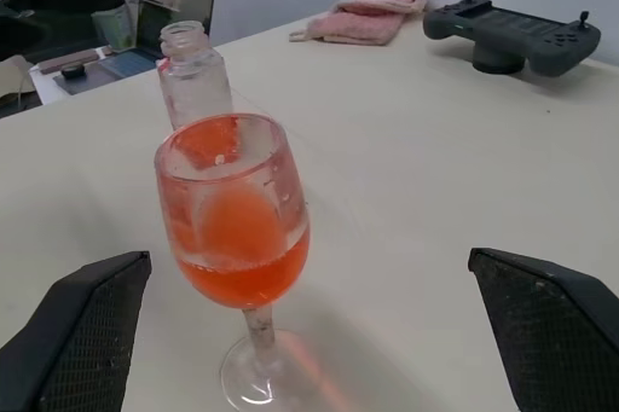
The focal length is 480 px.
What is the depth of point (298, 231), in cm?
23.8
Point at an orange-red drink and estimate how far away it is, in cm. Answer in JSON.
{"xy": [243, 259], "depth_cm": 22.3}
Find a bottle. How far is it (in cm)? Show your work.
Location: (192, 77)
Edges: (160, 79), (224, 64)
Size in pixels = sqrt((224 - 160)^2 + (79 - 64)^2) = 66 px
Physical size: about 6.0 cm
Depth = focal length * physical size / size in pixels = 480 * 6.0 / 66 = 43.6 cm
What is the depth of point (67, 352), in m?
0.063
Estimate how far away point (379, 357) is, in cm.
31.3
